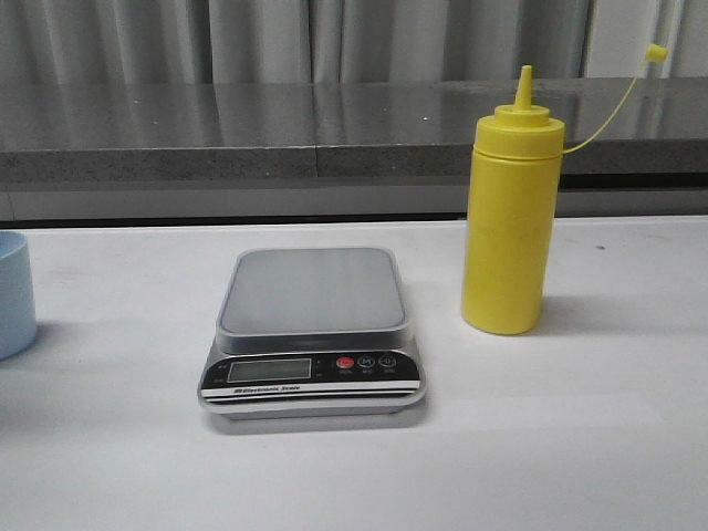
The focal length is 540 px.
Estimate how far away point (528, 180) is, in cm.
38.3
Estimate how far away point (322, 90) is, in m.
1.21
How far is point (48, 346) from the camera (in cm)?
42.6
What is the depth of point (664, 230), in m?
0.62
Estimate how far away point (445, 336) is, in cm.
43.0
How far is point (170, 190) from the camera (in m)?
0.66
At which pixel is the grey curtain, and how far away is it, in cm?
(43, 42), 126.7 cm
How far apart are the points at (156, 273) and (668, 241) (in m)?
0.54
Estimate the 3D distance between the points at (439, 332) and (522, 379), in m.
0.08
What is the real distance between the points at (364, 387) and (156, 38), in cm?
115.3
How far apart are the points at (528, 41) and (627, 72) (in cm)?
22.5
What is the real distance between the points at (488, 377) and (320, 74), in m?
0.97
